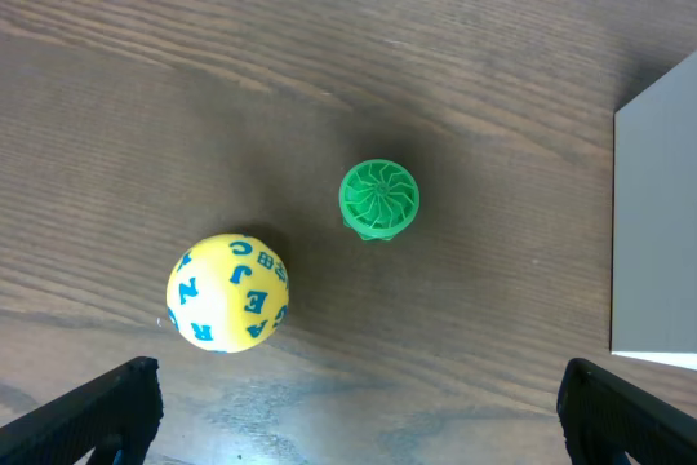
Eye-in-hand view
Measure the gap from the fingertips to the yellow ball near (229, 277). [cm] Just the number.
13.1
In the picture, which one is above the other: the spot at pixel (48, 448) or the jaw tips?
the jaw tips
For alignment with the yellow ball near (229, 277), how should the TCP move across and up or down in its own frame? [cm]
6.2 left and 4.0 down
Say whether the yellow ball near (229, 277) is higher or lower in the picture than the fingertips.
higher
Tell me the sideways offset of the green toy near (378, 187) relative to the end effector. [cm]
1.6 right
